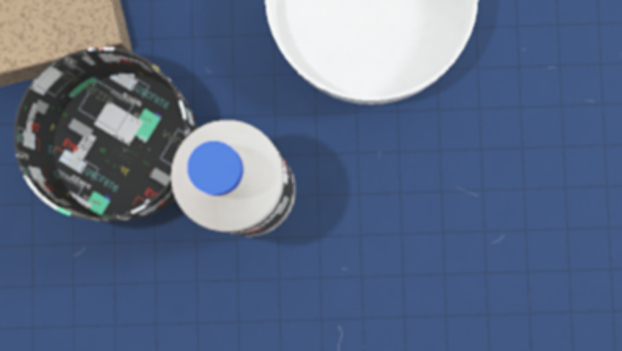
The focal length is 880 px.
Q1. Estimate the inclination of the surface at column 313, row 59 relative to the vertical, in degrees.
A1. 90

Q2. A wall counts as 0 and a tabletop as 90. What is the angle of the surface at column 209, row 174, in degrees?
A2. 90

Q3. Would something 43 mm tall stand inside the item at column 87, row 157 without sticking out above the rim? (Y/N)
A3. Y

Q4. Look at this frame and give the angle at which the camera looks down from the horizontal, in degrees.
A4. 83

